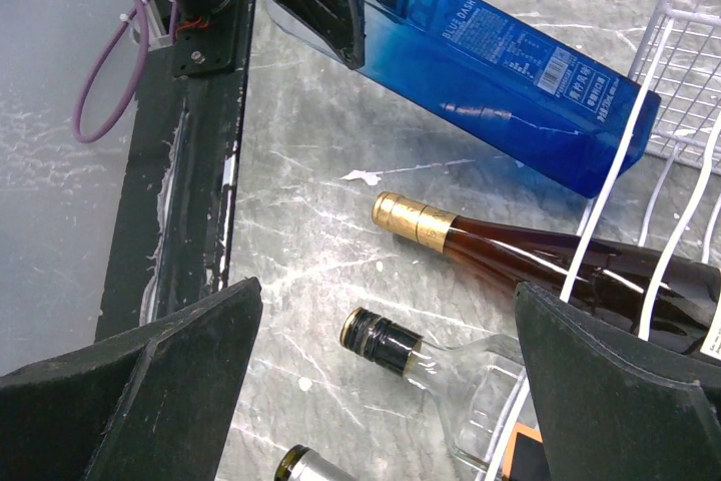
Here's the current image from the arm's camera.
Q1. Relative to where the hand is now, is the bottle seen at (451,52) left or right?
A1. right

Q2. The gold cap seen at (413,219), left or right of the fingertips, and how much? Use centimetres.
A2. right 1.4

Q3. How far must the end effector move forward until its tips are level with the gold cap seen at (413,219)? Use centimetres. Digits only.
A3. 13.0

